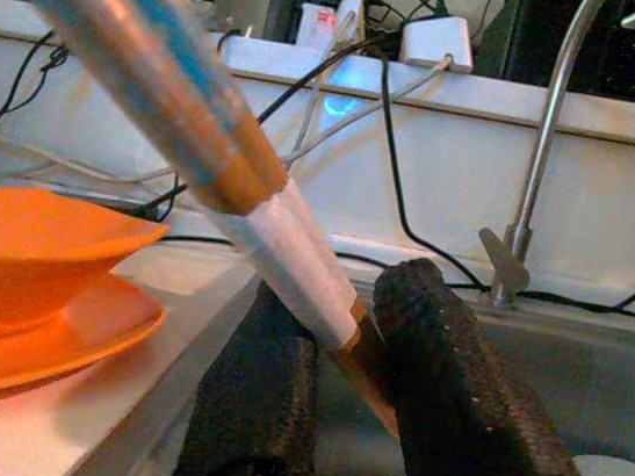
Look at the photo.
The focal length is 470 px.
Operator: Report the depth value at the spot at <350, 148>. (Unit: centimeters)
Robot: About 51.8 cm.
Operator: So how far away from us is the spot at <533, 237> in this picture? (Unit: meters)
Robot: About 0.536 m.
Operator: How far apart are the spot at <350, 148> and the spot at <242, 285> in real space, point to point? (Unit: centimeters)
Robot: About 20.3 cm.
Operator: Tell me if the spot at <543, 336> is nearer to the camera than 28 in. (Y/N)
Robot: Y.
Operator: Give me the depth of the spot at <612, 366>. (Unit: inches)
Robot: About 17.8 in.
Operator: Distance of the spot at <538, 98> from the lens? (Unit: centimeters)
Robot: About 47.8 cm.
